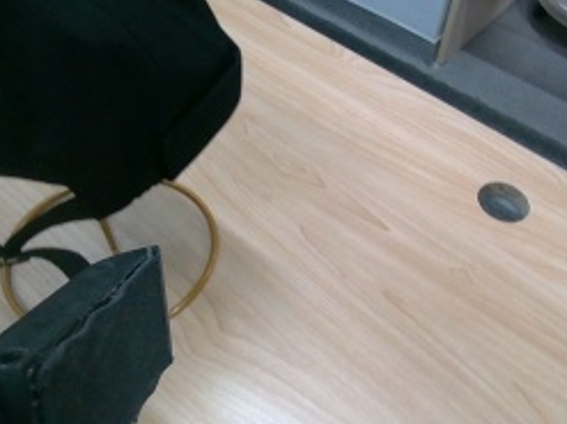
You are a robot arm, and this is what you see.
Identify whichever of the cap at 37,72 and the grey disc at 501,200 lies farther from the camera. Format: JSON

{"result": "grey disc"}

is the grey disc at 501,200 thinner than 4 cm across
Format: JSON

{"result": false}

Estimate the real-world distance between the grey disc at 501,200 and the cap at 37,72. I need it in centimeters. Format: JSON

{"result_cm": 39.1}

